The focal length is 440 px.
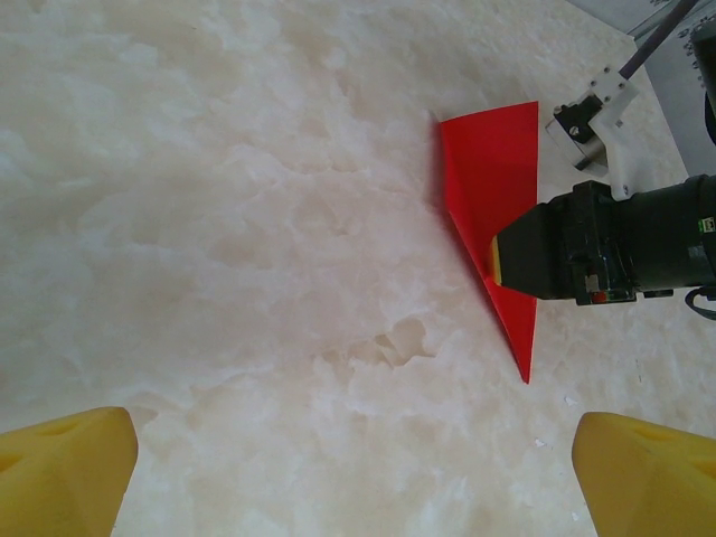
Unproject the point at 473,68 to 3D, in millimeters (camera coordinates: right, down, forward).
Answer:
(116, -191, 411)

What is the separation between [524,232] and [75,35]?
0.273 meters

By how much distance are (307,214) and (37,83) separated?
0.473 feet

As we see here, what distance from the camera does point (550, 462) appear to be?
0.998 ft

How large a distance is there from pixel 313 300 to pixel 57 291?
4.73 inches

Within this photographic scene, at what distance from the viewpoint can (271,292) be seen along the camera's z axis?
233mm

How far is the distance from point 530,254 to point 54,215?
257mm

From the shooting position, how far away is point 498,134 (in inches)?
12.96

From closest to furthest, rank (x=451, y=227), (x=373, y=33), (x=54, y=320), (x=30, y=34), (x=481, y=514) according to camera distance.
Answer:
(x=54, y=320) → (x=30, y=34) → (x=481, y=514) → (x=451, y=227) → (x=373, y=33)

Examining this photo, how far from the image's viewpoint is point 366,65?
0.330 m

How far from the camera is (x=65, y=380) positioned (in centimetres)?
17.4

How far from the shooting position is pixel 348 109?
1.003 ft

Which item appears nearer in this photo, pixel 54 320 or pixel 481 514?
pixel 54 320

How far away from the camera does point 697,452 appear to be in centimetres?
7.2

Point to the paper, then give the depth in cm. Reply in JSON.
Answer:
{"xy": [492, 168], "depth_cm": 32.9}

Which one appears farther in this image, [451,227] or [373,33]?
[373,33]

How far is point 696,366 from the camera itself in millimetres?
464

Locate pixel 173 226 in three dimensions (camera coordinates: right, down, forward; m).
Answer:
(-0.087, -0.023, 0.216)
